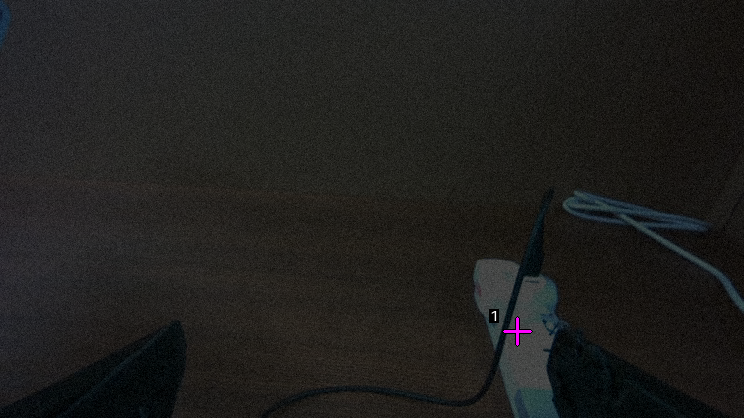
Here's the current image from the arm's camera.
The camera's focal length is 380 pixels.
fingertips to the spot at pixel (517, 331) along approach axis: 183 millimeters
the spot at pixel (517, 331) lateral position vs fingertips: right: 130 millimeters
